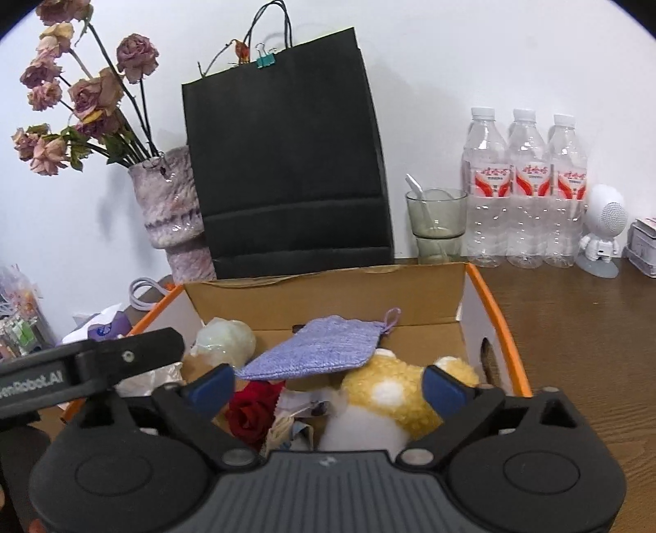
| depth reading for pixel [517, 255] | 388 mm |
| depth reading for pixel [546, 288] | 332 mm |
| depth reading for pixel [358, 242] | 365 mm |
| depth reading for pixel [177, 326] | 329 mm |
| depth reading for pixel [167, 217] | 410 mm |
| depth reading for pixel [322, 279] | 307 mm |
